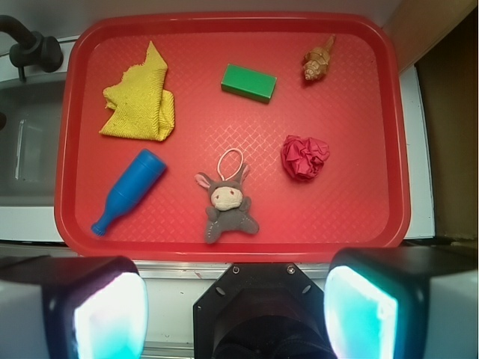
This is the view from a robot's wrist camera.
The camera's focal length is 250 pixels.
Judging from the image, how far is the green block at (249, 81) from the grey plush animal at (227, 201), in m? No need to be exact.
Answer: approx. 0.15 m
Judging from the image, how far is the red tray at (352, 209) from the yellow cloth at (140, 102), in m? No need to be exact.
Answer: approx. 0.30 m
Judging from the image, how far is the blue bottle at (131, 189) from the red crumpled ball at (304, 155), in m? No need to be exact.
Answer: approx. 0.20 m
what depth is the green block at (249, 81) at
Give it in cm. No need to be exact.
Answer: approx. 31 cm
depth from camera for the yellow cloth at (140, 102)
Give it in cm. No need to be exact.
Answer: approx. 31 cm
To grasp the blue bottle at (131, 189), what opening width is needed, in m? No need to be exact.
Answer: approx. 0.03 m
